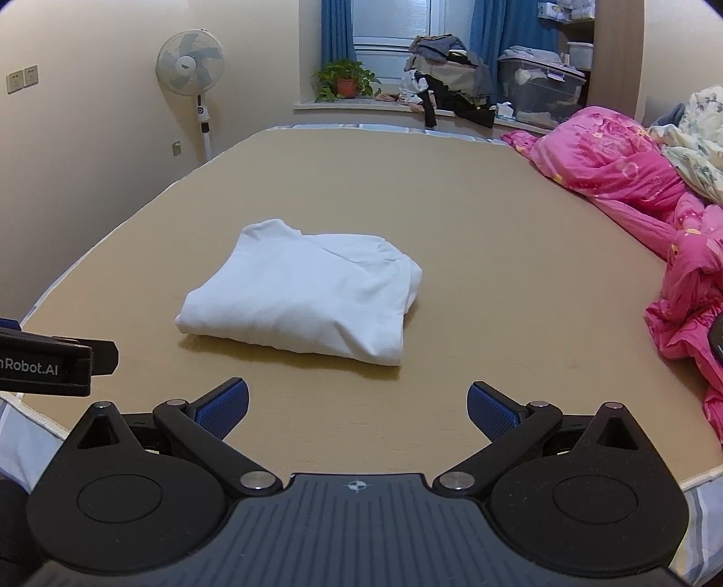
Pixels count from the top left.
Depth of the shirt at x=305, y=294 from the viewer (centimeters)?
Roughly 37.6 cm.
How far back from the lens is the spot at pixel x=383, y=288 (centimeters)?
Depth: 40.8 cm.
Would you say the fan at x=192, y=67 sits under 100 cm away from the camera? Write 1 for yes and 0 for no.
0
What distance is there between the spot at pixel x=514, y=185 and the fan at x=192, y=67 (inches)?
69.1 in
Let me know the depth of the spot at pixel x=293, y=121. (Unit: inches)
I'd estimate 74.2 in.
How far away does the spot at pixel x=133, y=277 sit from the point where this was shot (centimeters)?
I'd estimate 49.2 cm.
